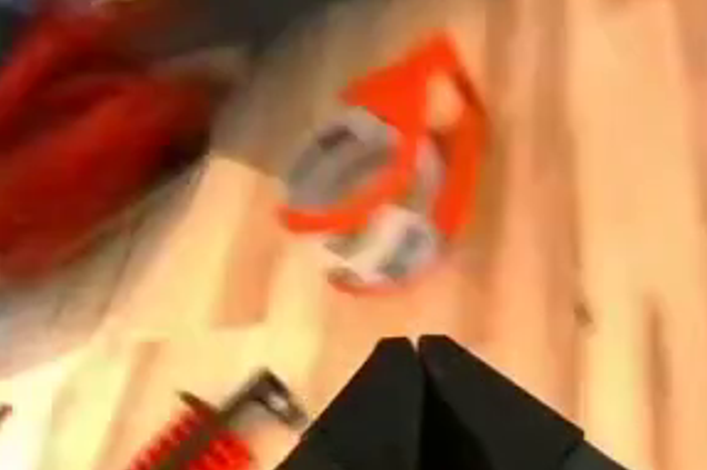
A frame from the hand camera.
The scene depth at the red tape dispenser at [407, 212] is 37.8 centimeters.
The red tape dispenser at [407, 212] is roughly 8.8 centimeters across.
